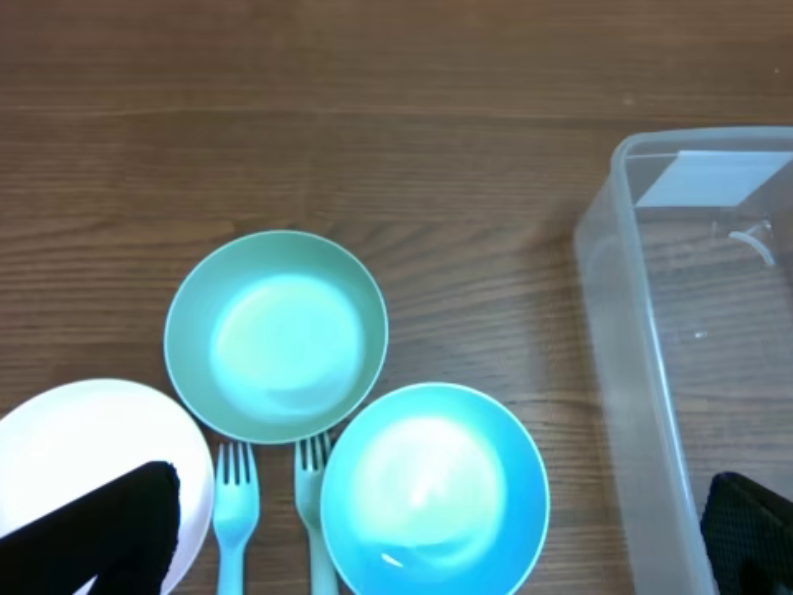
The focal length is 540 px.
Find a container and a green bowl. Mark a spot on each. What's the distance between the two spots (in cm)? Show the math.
Container: pixel (770, 291), depth: about 39.4 cm
Green bowl: pixel (275, 329), depth: about 33.7 cm
Difference in the image plane: about 34.8 cm
Depth difference = 39.4 - 33.7 = 5.7 cm
Straight-line distance = sqrt(difference in the image plane^2 + depth difference^2) = sqrt(34.8^2 + 5.7^2) = 35.3 cm
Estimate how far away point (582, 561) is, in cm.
32.1
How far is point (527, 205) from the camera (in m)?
0.390
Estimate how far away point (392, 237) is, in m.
0.369
